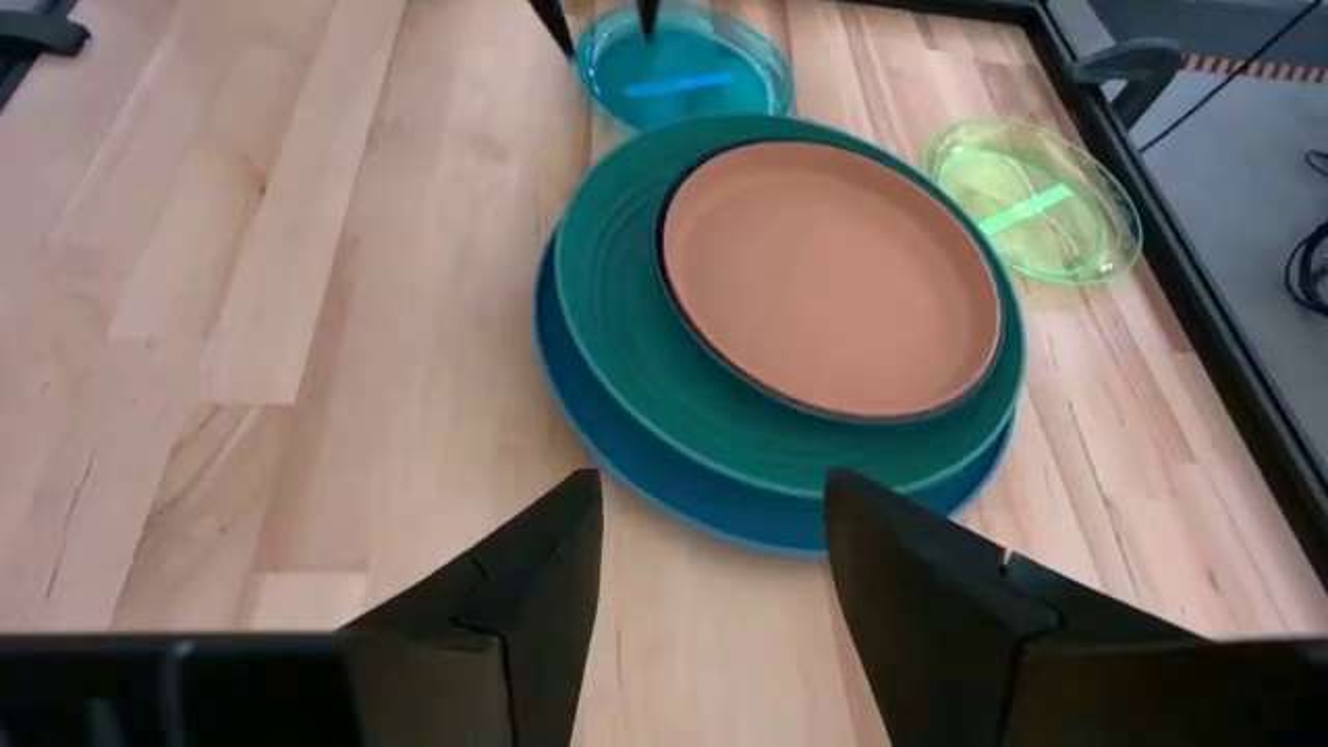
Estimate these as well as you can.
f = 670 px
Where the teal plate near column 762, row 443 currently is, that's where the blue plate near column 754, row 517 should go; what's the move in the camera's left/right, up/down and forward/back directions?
right: 4 mm / up: 33 mm / back: 1 mm

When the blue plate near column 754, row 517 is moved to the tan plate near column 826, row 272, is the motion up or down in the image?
up

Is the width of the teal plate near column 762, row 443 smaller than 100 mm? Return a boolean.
false

